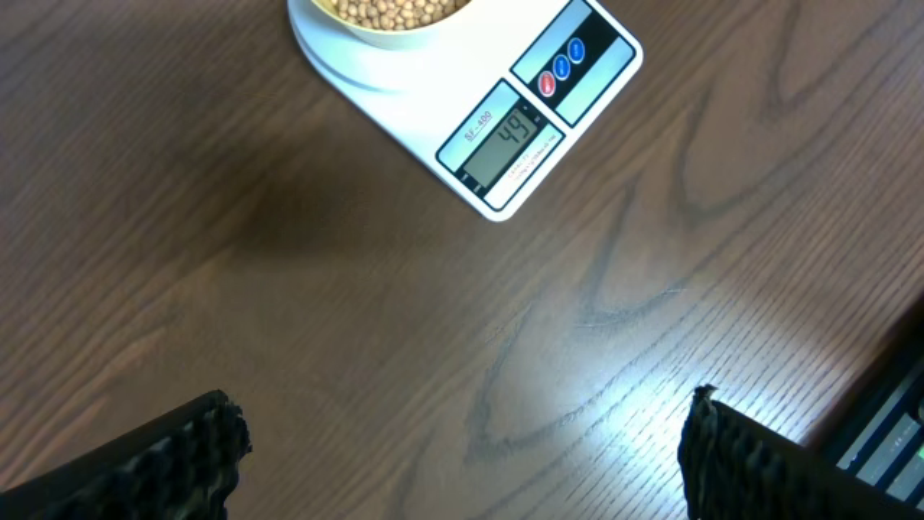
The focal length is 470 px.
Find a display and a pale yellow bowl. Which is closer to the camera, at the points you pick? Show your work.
Display: at (514, 132), depth ≈ 29.9 cm
Pale yellow bowl: at (412, 38), depth ≈ 25.1 cm
Compare the depths: 25.1 < 29.9
Answer: pale yellow bowl
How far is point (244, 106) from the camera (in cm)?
31.9
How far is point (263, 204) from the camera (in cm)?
31.5
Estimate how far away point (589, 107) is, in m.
0.303
